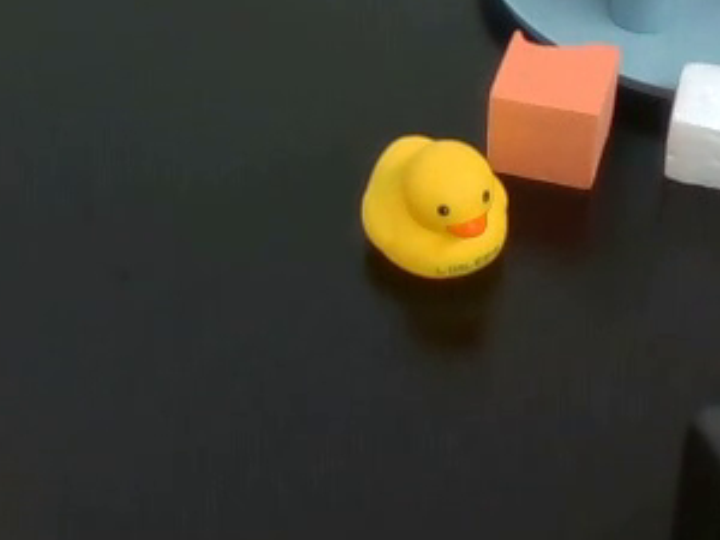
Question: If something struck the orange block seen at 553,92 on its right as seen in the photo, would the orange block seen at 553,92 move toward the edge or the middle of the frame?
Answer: the middle

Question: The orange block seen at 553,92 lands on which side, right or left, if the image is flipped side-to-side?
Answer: left

